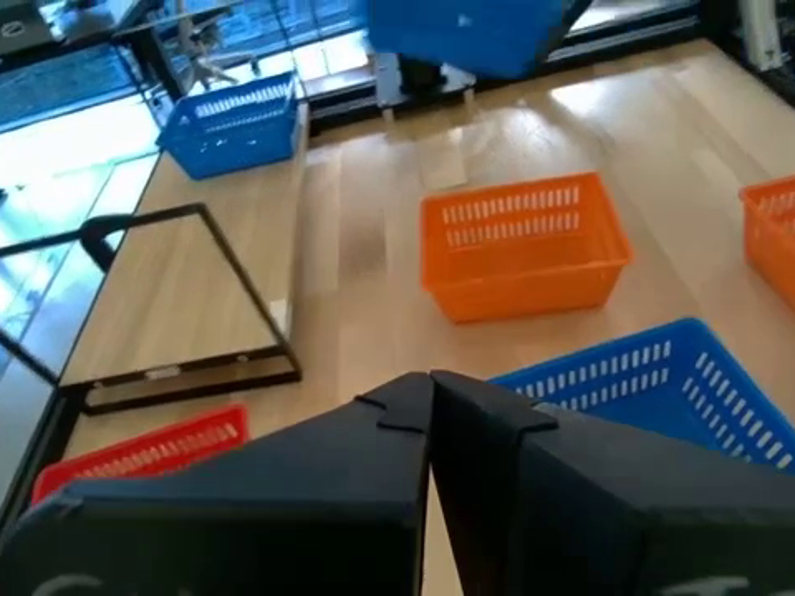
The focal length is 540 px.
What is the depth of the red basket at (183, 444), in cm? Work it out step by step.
Real size ≈ 16.1 cm
Edges: (34, 494), (246, 424)
Apparent size = √((246 - 34)² + (494 - 424)²) = 223 px
Depth = focal length × real size / apparent size = 540 × 16.1 / 223 = 39.0 cm
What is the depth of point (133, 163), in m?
3.24
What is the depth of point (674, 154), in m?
0.56
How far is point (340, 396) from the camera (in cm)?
44.2
